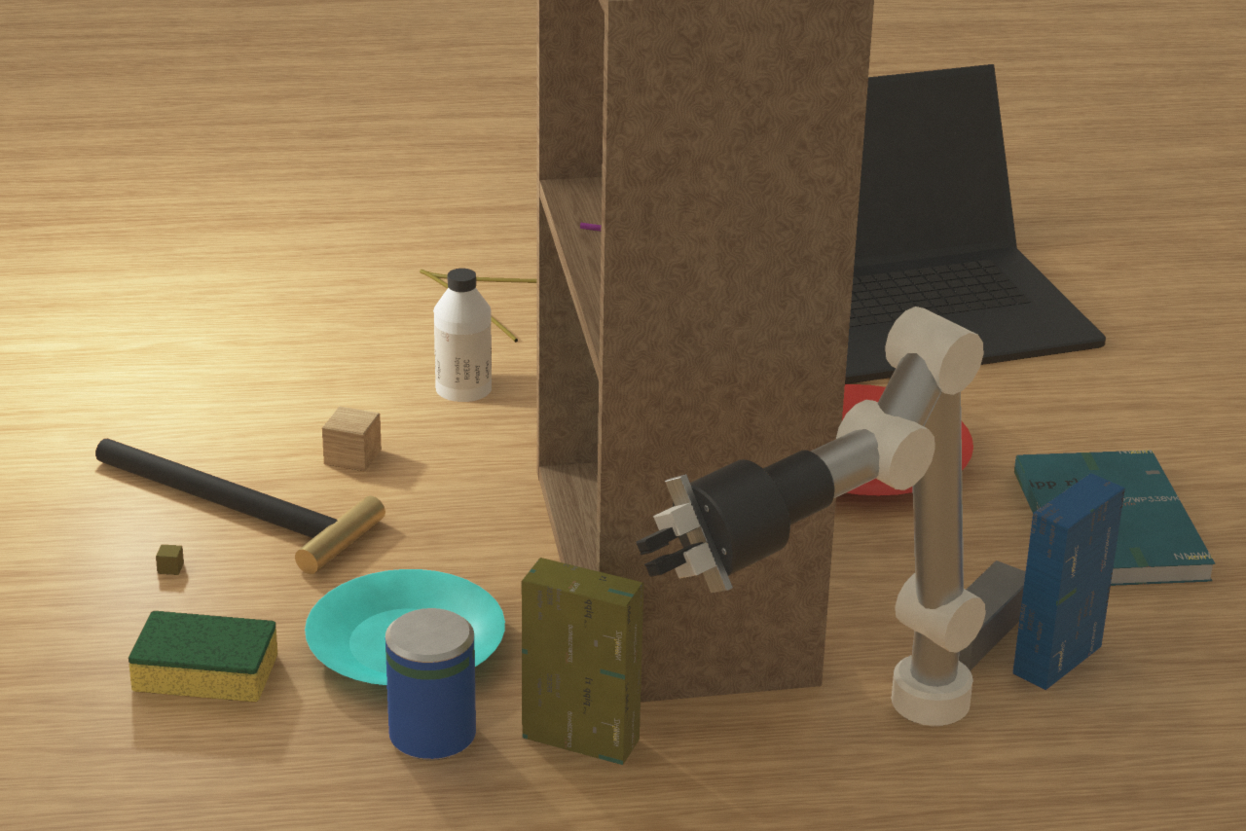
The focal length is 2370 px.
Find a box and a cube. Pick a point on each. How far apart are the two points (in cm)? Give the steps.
Box: at (581, 660), depth ≈ 195.5 cm
Cube: at (351, 438), depth ≈ 237.0 cm
Offset across the image ≈ 29.8 cm
Depth offset = 237.0 − 195.5 = 41.5 cm
Total distance = √(offset across the image² + depth offset²) = √(29.8² + 41.5²) = 51.1 cm
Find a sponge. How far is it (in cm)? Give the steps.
Pixel: (203, 656)
Edge pixels: (132, 649), (274, 662)
Span in pixels = √((274 − 132)² + (662 − 649)²) = 143 px
Actual span ≈ 12.3 cm
Depth = focal length × actual span ÷ span in pixels = 2370 × 12.3 ÷ 143 = 203.9 cm
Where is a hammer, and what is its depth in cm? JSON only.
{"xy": [252, 503], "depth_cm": 229.4}
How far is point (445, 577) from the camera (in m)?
2.19
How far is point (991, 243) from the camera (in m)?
2.82
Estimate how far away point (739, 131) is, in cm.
180.5
